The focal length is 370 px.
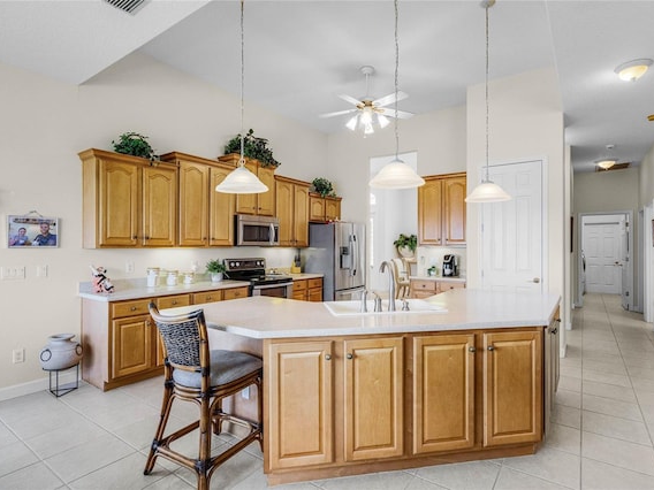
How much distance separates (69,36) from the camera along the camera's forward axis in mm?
2928

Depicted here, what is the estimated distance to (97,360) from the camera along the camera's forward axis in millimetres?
3559

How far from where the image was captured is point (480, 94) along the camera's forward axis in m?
4.74

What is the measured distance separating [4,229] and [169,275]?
4.90ft

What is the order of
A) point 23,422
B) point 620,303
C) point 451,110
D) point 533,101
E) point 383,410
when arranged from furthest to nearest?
point 620,303 > point 451,110 > point 533,101 > point 23,422 > point 383,410

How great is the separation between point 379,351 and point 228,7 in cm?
325

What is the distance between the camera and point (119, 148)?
389 cm

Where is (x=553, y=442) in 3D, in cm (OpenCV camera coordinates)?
(152, 132, 245)

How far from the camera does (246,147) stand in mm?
5092

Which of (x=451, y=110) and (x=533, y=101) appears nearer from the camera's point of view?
(x=533, y=101)

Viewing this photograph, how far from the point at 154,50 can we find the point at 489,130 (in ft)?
13.3

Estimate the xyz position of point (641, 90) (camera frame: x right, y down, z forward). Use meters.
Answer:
(3.10, -1.52, 3.57)

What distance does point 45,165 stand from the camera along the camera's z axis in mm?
3563

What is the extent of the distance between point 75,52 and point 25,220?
1.53 m

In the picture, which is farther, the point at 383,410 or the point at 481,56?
the point at 481,56

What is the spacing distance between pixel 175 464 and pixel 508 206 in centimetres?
426

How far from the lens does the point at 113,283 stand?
4.02 metres

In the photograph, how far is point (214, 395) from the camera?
6.56 feet

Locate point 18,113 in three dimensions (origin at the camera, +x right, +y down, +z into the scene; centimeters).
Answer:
(-276, -118, 342)

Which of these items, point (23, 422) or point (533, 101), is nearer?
point (23, 422)

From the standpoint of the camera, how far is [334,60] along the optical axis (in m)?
4.26

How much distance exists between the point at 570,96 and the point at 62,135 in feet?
16.7

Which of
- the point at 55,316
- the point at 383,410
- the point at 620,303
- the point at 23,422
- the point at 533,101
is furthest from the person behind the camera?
the point at 620,303
